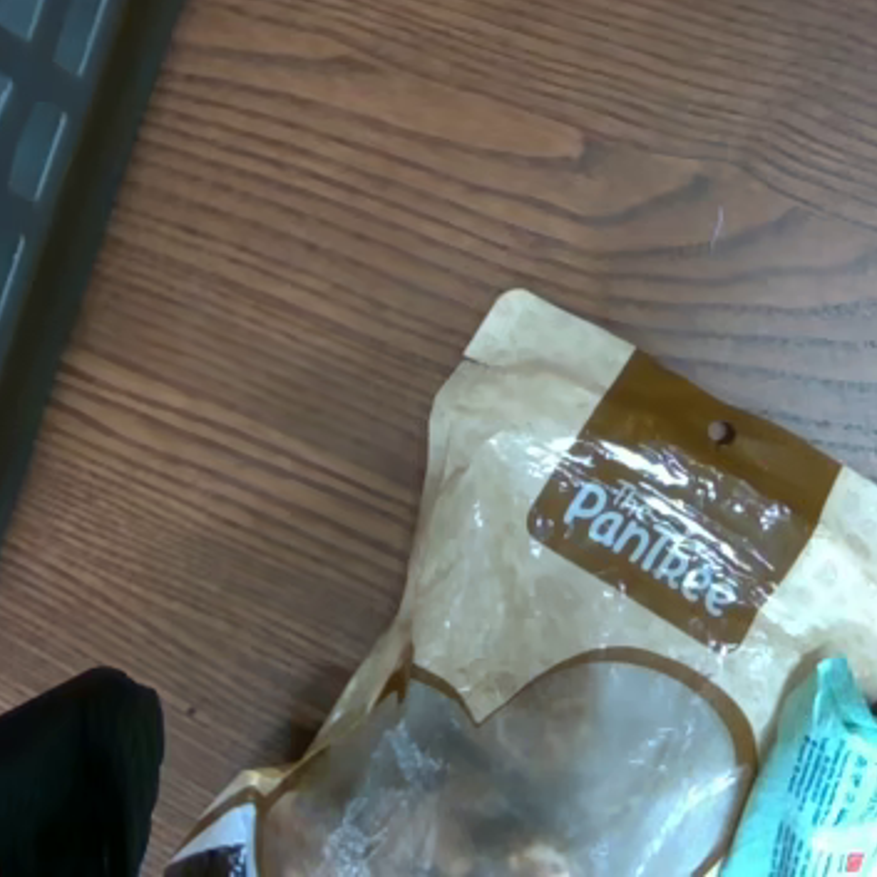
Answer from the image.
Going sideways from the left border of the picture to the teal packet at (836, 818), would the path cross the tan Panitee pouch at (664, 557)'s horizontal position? Yes
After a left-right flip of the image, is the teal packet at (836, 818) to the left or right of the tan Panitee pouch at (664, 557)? Left
